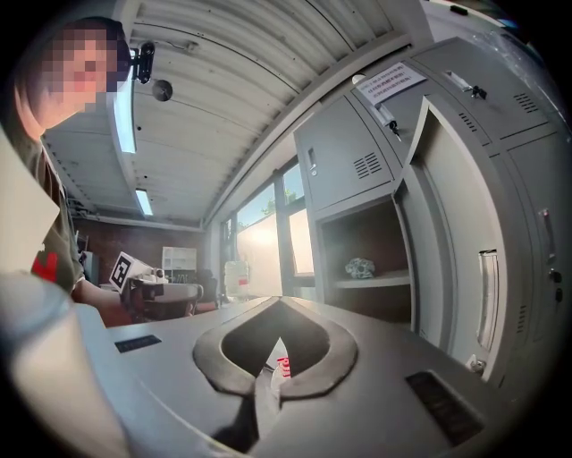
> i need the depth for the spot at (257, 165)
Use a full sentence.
In this image, the depth of the spot at (257, 165) is roughly 71 in.
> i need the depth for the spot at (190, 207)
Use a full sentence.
In this image, the depth of the spot at (190, 207) is roughly 124 in.
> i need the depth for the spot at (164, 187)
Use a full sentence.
In this image, the depth of the spot at (164, 187) is roughly 85 in.
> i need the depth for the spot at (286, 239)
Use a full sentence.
In this image, the depth of the spot at (286, 239) is roughly 63 in.
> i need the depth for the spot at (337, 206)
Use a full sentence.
In this image, the depth of the spot at (337, 206) is roughly 16 in.
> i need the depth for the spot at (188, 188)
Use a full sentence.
In this image, the depth of the spot at (188, 188) is roughly 95 in.
